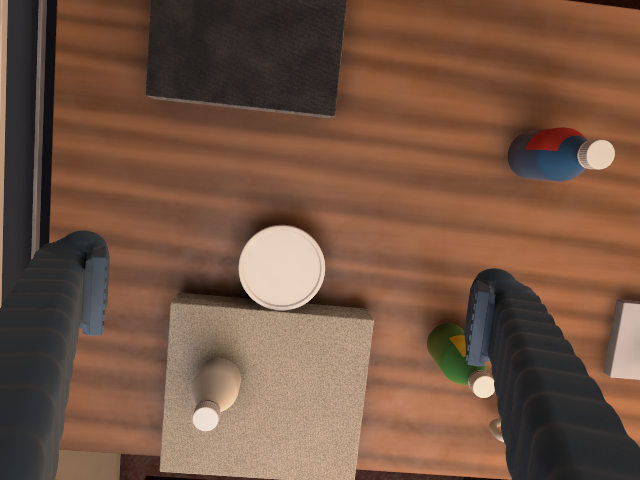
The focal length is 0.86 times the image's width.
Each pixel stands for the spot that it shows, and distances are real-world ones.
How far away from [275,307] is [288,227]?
0.357 ft

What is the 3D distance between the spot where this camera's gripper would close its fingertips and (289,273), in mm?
429

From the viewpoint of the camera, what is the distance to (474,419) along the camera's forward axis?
2.712ft

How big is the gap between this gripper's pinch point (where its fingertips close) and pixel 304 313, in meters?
0.44

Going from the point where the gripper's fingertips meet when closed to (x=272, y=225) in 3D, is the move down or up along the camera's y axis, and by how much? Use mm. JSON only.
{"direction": "up", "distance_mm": 49}

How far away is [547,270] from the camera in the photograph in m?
0.80

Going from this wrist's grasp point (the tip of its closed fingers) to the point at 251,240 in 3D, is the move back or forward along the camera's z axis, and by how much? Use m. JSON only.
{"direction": "forward", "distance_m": 0.417}

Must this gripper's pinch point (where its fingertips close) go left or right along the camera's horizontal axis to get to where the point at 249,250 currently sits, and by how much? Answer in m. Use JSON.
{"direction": "left", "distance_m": 0.077}

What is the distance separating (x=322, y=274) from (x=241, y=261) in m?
0.11

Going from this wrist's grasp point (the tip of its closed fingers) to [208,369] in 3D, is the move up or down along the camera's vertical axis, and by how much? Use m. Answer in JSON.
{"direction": "down", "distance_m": 0.135}

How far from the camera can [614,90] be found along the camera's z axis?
765 mm

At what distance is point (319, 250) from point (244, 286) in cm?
11.0

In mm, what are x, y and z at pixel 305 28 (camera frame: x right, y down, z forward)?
(-18, -264, 688)

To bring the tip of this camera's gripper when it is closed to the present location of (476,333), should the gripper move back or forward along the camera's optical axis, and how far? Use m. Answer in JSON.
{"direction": "back", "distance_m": 0.035}

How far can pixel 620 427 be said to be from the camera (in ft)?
0.43

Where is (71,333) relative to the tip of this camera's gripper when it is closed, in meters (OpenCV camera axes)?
(-0.063, 0.001, -0.129)

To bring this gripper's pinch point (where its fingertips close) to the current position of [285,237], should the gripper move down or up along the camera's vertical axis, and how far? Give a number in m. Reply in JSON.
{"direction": "up", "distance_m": 0.032}

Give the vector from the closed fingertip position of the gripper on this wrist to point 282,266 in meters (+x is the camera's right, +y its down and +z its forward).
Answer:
(-0.034, 0.006, 0.426)

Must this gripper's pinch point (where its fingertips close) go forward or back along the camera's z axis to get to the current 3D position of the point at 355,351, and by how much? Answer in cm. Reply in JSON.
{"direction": "forward", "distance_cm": 44.2}

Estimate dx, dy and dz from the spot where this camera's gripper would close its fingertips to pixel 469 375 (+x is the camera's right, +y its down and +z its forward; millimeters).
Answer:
(197, 136, 370)
